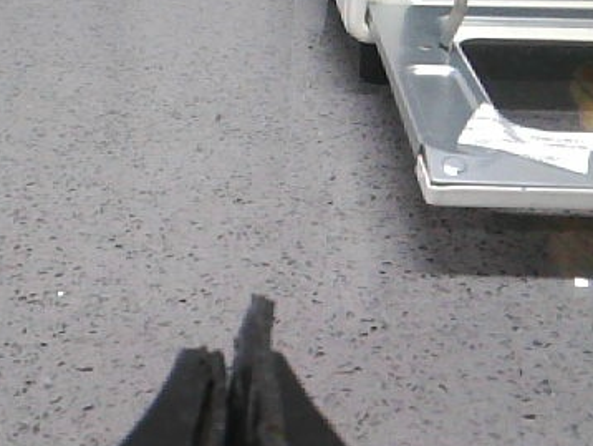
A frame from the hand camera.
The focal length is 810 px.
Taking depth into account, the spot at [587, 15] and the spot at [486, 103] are 12.0 cm apart.
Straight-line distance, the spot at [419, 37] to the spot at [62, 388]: 20.8 cm.
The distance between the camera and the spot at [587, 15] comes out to 36.8 cm.
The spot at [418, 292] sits 25.0 cm from the camera.
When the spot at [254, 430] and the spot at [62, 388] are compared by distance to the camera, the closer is the spot at [254, 430].
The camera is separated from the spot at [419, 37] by 33.6 cm.
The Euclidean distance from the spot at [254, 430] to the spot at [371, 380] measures 12.1 cm.
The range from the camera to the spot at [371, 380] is 21.4 cm.
